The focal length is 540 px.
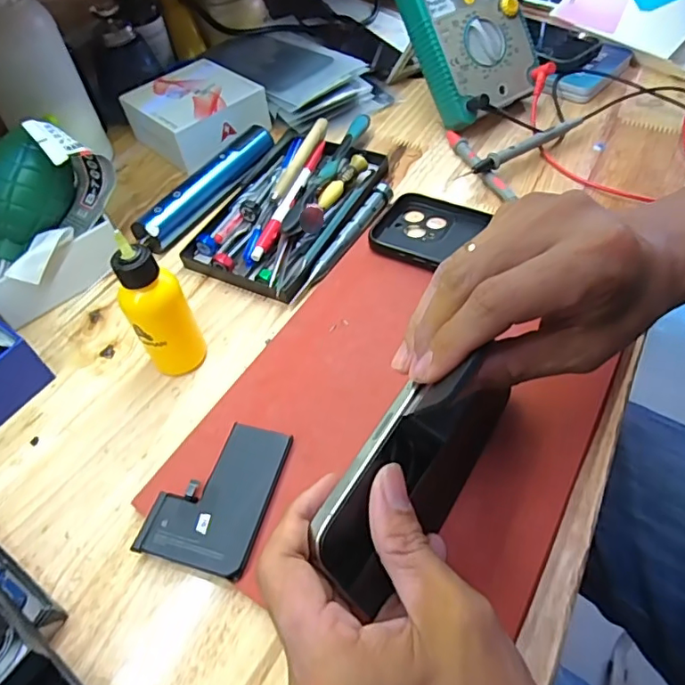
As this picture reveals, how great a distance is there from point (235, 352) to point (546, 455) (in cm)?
20.0

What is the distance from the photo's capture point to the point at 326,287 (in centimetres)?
38.2

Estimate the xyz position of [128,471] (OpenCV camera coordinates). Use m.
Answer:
(-0.122, 0.073, 0.316)

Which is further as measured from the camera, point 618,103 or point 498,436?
point 618,103

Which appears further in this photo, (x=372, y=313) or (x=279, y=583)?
(x=372, y=313)

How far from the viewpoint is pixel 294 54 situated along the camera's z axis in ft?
1.76

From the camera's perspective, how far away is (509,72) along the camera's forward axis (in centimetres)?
47.1

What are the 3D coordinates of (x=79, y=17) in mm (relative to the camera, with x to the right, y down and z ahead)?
(-251, -311, 491)

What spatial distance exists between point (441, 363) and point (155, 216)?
0.945 feet

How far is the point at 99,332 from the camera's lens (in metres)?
0.38

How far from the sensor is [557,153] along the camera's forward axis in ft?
1.51

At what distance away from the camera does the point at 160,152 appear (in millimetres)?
511

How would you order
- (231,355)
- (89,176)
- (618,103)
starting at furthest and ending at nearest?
1. (618,103)
2. (89,176)
3. (231,355)

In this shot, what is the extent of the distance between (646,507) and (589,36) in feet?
1.52

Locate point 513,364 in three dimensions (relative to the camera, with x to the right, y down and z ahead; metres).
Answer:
(0.070, 0.009, 0.219)

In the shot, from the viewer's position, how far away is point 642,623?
17.56 inches

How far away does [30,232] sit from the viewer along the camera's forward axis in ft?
1.27

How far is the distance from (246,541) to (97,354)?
0.583ft

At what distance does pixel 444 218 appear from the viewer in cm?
41.9

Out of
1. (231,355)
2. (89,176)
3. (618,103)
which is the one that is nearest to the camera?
(231,355)

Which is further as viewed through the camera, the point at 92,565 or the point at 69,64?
the point at 69,64

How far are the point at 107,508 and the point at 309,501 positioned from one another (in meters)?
0.14

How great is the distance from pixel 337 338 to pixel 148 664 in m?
0.19
